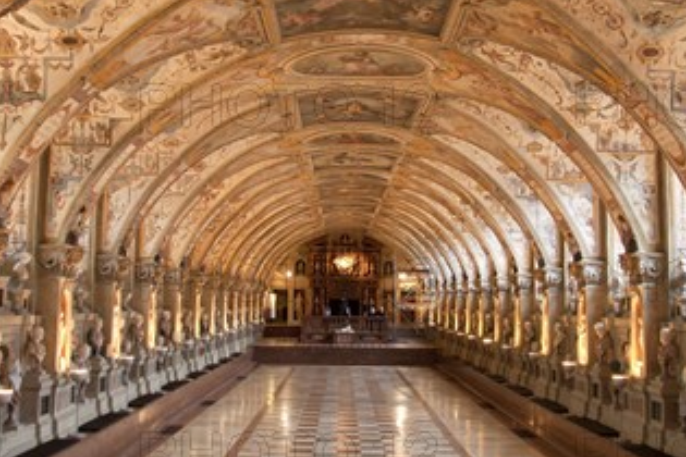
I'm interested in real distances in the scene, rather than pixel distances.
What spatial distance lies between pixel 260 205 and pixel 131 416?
19781mm

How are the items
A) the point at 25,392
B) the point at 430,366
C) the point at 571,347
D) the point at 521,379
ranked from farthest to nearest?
the point at 430,366, the point at 521,379, the point at 571,347, the point at 25,392

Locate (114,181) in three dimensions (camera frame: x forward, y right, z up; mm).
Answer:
(23046, -5249, 1084)

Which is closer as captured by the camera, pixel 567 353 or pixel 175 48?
pixel 175 48

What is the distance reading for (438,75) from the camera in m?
19.7

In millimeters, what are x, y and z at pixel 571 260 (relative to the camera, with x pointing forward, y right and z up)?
(24450, 5571, -759)

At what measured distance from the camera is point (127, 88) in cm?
1809

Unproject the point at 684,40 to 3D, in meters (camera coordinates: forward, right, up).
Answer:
(14.07, 4.86, 2.68)

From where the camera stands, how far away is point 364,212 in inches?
1947

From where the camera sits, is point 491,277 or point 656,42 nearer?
point 656,42

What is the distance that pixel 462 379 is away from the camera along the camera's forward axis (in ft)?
123

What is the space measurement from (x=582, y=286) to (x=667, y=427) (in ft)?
20.0

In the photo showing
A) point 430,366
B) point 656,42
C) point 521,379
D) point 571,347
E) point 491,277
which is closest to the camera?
point 656,42

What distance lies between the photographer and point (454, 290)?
49364 millimetres

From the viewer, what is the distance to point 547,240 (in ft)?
89.8

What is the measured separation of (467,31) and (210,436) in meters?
11.0

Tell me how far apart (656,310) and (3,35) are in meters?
11.8

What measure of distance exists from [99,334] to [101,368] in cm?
80

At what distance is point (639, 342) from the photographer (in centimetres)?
1822

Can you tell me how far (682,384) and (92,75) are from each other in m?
10.3

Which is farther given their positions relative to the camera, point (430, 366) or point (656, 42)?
point (430, 366)

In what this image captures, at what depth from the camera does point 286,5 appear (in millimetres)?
15275

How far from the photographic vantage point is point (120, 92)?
60.2 feet
